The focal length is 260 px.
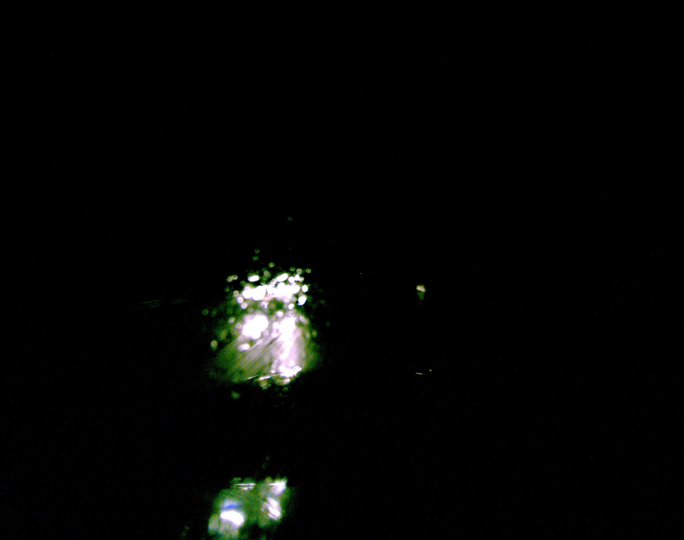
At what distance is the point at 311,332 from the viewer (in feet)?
21.0

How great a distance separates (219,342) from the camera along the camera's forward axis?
5793mm

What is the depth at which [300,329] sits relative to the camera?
22.5 feet

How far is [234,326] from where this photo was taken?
7.40m

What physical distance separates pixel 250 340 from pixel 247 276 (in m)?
49.3

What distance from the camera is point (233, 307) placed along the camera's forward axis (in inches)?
459

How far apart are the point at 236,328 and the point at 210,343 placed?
4.76 feet

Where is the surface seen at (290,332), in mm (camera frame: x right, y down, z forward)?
(-1429, 1615, 6496)

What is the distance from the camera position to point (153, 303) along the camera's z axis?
8132 mm

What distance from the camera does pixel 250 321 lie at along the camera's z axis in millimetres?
8142

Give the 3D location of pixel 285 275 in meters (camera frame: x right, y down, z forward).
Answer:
(-3.06, 0.34, 12.67)

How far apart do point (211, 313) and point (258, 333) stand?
4750mm

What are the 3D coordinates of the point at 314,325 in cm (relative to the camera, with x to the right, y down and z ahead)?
(-92, 160, 725)

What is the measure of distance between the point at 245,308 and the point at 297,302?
2.60m

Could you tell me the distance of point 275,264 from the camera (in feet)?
41.6

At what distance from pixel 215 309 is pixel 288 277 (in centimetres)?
350

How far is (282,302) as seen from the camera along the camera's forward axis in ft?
41.1
